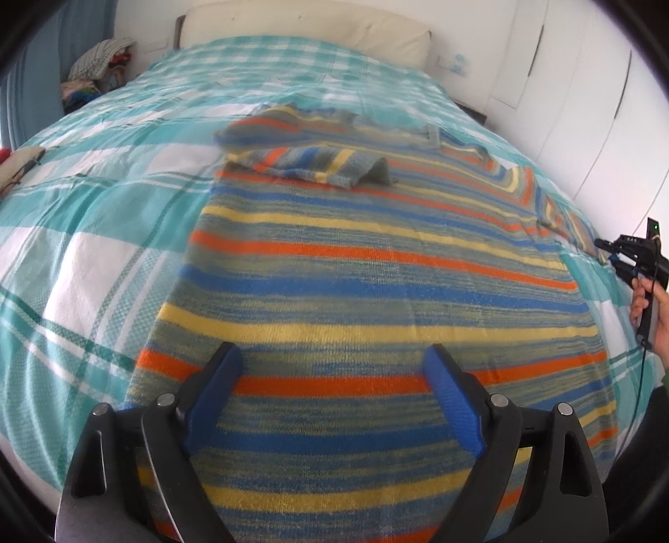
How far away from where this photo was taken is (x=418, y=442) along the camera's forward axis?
0.090 meters

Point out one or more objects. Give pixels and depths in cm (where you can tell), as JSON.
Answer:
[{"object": "striped knit sweater", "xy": [368, 267], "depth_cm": 15.1}, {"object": "cream headboard", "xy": [305, 29]}]

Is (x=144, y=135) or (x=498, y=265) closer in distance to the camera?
(x=498, y=265)

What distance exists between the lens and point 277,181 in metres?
0.199

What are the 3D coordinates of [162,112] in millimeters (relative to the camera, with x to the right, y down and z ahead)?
(-306, -298, 323)

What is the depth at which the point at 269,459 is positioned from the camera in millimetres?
80

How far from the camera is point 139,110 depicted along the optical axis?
34.5cm

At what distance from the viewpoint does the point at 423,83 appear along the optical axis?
1.043 meters

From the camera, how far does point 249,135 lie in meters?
0.222

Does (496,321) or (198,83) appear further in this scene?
(198,83)

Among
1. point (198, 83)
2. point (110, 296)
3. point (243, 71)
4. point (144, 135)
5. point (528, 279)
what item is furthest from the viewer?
point (243, 71)

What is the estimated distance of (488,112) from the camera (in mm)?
1436

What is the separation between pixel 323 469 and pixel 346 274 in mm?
101

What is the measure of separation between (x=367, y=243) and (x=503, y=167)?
0.353 meters

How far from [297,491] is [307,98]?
1.763ft

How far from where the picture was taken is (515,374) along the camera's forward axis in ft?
0.381

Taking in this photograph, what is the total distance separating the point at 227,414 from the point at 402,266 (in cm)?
12.6

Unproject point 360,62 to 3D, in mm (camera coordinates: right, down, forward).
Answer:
(158, -1135, 1019)
